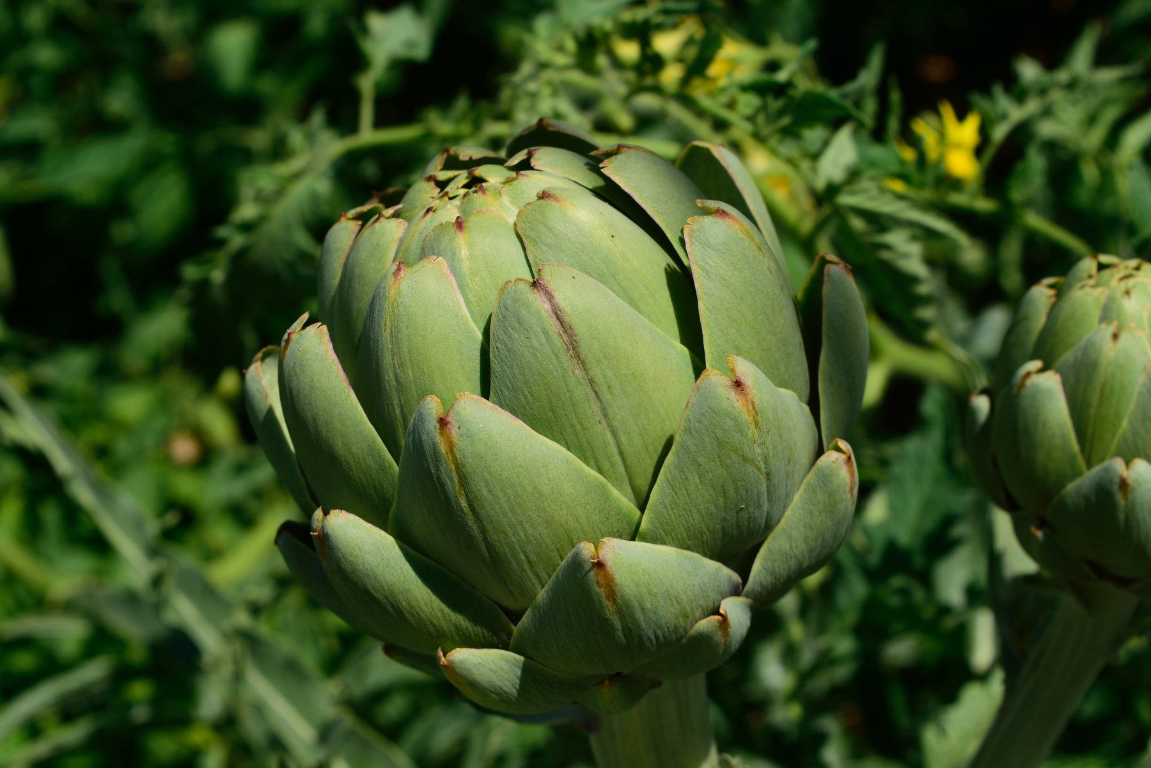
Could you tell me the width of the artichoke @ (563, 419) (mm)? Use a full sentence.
Width-wise, the artichoke @ (563, 419) comes in at 100 mm.
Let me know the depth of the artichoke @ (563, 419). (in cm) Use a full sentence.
From where the picture was taken, the artichoke @ (563, 419) is about 27 cm away.
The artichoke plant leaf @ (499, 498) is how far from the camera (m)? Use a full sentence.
The camera is separated from the artichoke plant leaf @ (499, 498) by 0.26 m.
